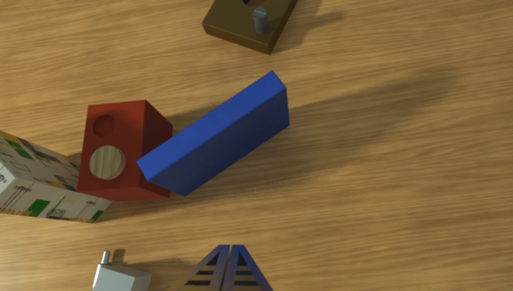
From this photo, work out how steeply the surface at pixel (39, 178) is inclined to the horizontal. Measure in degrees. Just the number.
90
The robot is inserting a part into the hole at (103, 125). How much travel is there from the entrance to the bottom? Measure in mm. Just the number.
4
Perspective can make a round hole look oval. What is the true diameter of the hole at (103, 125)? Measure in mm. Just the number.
19
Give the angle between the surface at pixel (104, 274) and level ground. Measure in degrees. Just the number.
0
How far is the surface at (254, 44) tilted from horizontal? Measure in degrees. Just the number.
89
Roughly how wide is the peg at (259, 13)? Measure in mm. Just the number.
12
